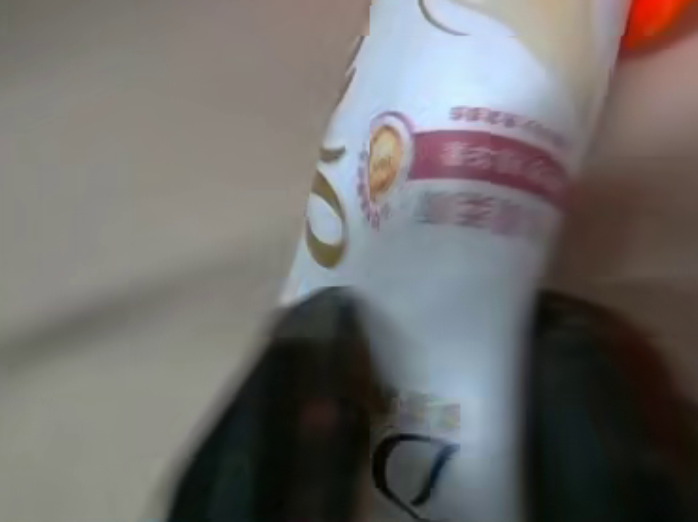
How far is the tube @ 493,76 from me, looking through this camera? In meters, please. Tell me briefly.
The tube @ 493,76 appears at a camera distance of 0.09 m.
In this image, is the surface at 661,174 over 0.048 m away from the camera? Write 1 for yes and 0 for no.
1
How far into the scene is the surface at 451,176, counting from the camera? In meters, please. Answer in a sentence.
In camera coordinates, the surface at 451,176 has a depth of 0.09 m.
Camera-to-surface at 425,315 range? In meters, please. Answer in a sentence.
Looking through the camera, the surface at 425,315 is about 0.09 m away.
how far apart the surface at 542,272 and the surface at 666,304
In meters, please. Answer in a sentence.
A straight line from the surface at 542,272 to the surface at 666,304 would be 0.02 m long.
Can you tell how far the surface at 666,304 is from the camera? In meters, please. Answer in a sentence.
Seen from the camera, the surface at 666,304 lies at a depth of 0.10 m.
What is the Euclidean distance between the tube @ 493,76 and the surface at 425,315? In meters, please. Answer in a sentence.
The vector from the tube @ 493,76 to the surface at 425,315 has a length of 0.03 m.
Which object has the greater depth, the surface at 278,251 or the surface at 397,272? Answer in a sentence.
As for the surface at 278,251 and the surface at 397,272, the farther away is the surface at 278,251.
